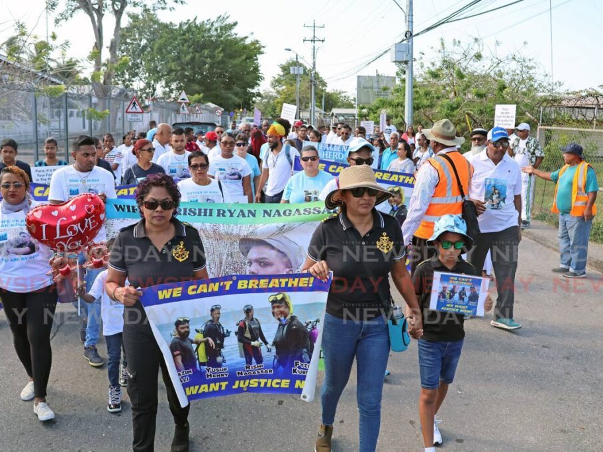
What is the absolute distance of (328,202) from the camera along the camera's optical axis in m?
4.06

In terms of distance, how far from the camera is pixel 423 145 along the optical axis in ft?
48.2

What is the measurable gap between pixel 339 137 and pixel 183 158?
8.73m

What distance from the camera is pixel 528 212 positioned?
44.9 ft

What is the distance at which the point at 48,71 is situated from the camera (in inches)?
607

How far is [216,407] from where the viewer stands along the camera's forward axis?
199 inches

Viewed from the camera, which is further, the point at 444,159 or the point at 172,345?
the point at 444,159

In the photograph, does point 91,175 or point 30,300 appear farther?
point 91,175

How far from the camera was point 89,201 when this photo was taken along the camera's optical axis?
16.3 ft

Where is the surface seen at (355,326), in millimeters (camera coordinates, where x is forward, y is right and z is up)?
(3885, 330, -619)

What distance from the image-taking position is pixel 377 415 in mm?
3855

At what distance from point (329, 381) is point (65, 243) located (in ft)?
7.57

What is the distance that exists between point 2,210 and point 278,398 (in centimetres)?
266

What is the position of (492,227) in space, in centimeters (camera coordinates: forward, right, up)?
(681, 205, -2)

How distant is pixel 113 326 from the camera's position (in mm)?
4880

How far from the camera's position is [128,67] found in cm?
5391

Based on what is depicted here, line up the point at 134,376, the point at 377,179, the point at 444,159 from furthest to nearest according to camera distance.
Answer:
the point at 377,179 → the point at 444,159 → the point at 134,376

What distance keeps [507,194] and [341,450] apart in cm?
359

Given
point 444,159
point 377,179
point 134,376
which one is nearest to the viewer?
point 134,376

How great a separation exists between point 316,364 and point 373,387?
479mm

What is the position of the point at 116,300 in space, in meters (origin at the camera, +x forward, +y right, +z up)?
(3.79, -1.12, -0.45)

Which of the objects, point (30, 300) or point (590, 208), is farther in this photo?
point (590, 208)

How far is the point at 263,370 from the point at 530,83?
30412 millimetres
